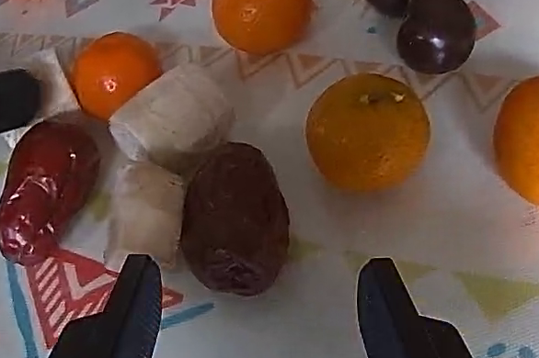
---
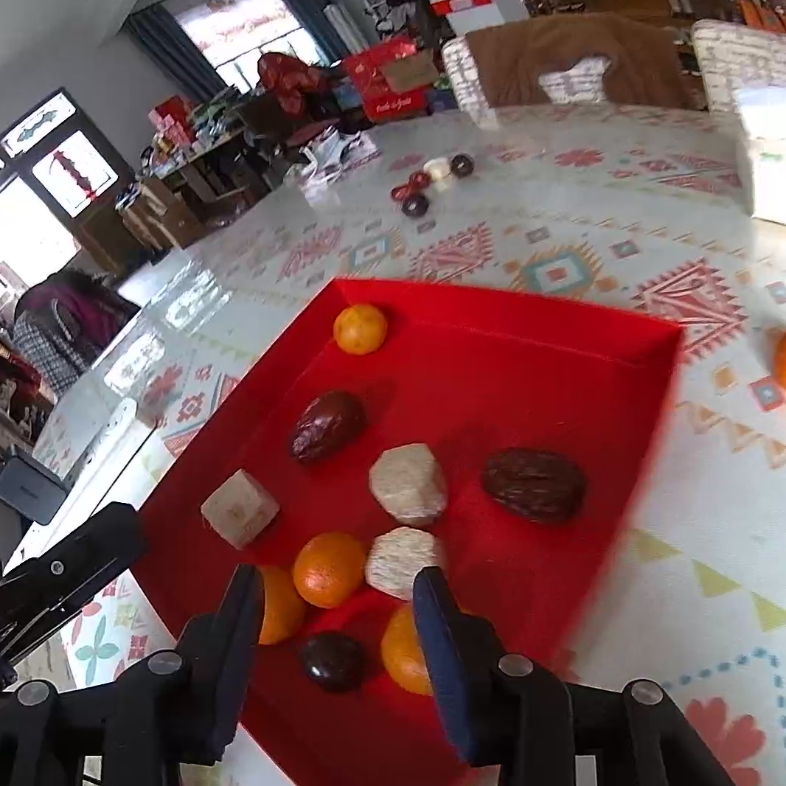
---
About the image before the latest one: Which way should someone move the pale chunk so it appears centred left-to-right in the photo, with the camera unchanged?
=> right
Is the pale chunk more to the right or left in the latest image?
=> left
